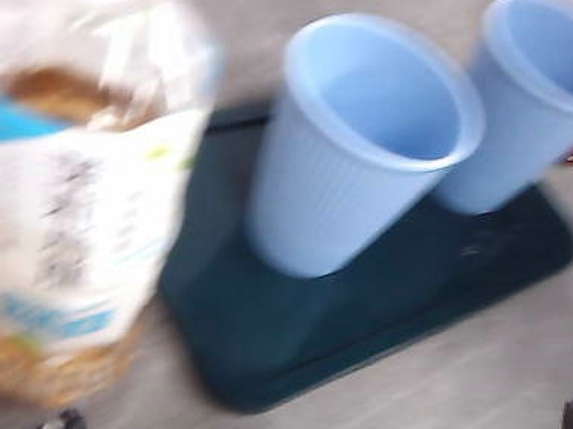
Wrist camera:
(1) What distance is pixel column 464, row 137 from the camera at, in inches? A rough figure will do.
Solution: Roughly 11 in.
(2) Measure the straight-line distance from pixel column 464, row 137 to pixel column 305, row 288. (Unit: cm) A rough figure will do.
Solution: Close to 11 cm.
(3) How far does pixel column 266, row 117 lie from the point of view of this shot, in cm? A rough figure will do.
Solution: Looks like 41 cm.
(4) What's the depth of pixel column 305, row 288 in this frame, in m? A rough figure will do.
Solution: The depth is 0.35 m.
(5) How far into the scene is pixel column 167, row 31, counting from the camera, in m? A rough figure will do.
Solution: The depth is 0.16 m.
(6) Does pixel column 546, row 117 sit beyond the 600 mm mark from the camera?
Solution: no
